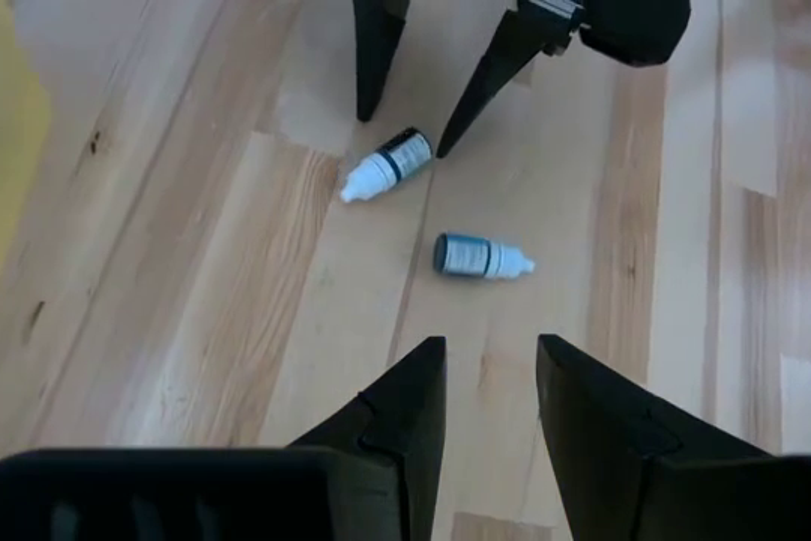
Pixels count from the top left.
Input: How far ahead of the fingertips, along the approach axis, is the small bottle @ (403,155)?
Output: 14.3 cm
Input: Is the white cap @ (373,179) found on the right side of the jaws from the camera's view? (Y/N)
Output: N
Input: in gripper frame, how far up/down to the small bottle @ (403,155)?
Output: up by 3.0 cm
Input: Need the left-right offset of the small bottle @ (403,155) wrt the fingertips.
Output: left by 3.4 cm
